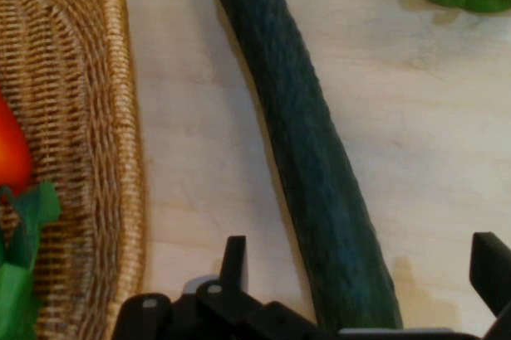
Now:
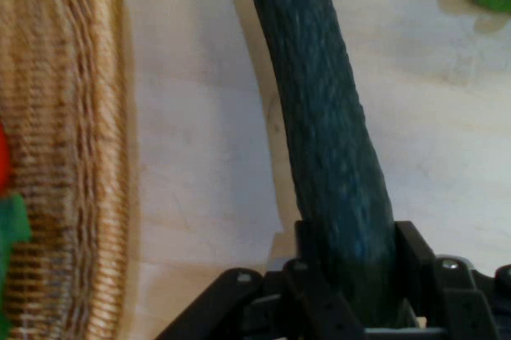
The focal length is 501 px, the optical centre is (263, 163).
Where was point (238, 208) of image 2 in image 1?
[238, 189]
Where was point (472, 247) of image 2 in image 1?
[443, 207]
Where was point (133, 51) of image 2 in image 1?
[135, 59]
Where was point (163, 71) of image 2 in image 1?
[163, 75]
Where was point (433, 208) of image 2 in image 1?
[407, 176]
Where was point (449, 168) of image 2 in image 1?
[418, 141]
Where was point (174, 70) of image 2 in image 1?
[173, 73]
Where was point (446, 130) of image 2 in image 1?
[413, 109]
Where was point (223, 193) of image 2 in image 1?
[224, 177]
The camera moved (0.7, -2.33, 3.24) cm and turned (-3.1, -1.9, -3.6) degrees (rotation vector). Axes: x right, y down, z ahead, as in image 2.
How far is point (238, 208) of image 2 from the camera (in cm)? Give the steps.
In image 1: (238, 189)
Lens distortion: small
Without the rotation = (238, 189) rotated by (3.1, 1.9, 3.6) degrees = (254, 161)
Shift in y = 161 − 208 = -47 px
Pixels from centre = 161 − 163 = -2 px
Depth = (focal length × move down − pixels from centre × move ahead) ÷ shift = (501 × (-2.33) − (-2) × 3.24) ÷ (-47) = (-1167.33 − (-6.48)) ÷ (-47) = -1160.85 ÷ (-47) = 24.7 cm
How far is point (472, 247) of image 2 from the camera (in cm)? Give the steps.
In image 1: (443, 207)
Lens distortion: small
Without the rotation = (443, 207) rotated by (3.1, 1.9, 3.6) degrees = (459, 192)
Shift in y = 192 − 247 = -55 px
Pixels from centre = 192 − 163 = 29 px
Depth = (focal length × move down − pixels from centre × move ahead) ÷ shift = (501 × (-2.33) − 29 × 3.24) ÷ (-55) = (-1167.33 − 93.96) ÷ (-55) = -1261.29 ÷ (-55) = 22.9 cm
